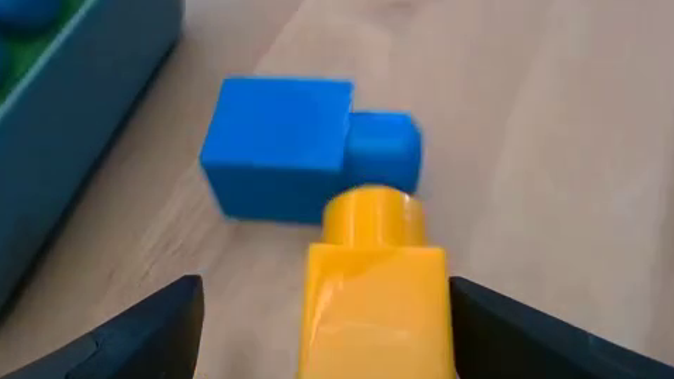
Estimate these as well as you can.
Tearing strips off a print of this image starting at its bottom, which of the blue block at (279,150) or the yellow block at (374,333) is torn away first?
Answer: the yellow block
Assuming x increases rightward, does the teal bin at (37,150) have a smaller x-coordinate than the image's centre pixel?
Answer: yes
